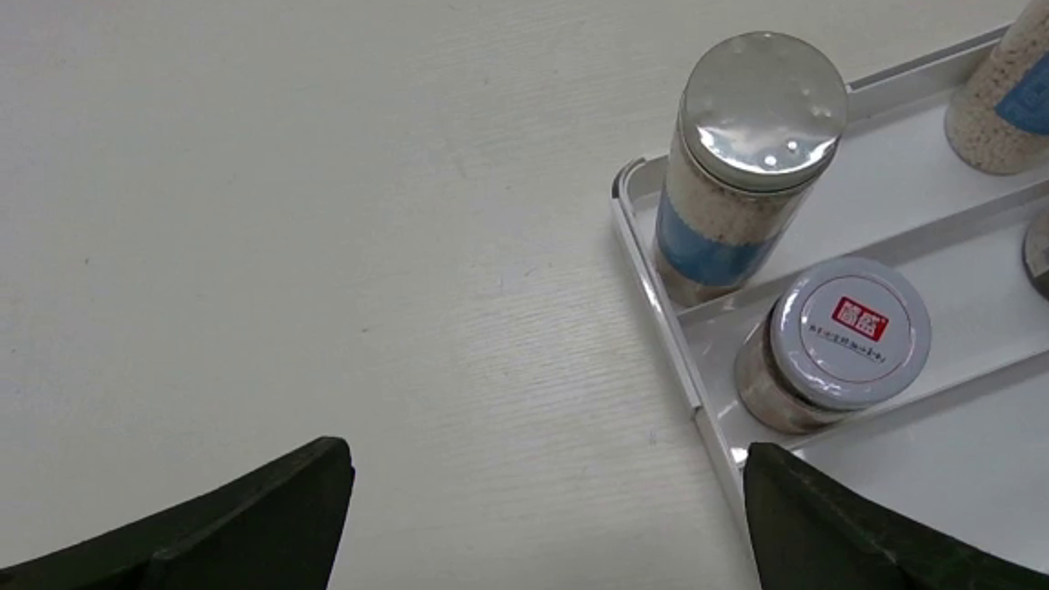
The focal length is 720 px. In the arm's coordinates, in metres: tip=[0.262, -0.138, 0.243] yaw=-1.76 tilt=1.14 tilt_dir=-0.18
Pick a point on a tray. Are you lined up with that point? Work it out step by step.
Tray: at (1017, 443)
Where the gripper would land, going straight down: (573, 521)
Offset right in the picture: about 0.230 m
Offset up in the picture: about 0.038 m
Picture right, in the arm's axes = (cos(yaw), sin(yaw)) = (cos(-1.76), sin(-1.76)) = (-0.188, -0.982)
Picture up, in the arm's axes = (-sin(yaw), cos(yaw)) = (0.982, -0.188)
Move = offset right * picture right + offset up * picture up = 0.230 * (-0.188, -0.982) + 0.038 * (0.982, -0.188) = (-0.006, -0.233) m
Target = tip + move = (0.262, -0.138) + (-0.006, -0.233) = (0.256, -0.371) m
Length of the move = sqrt((-0.006)^2 + (-0.233)^2) = 0.233 m
Lined up (within 0.02 m)? 0.233 >= 0.02, so no
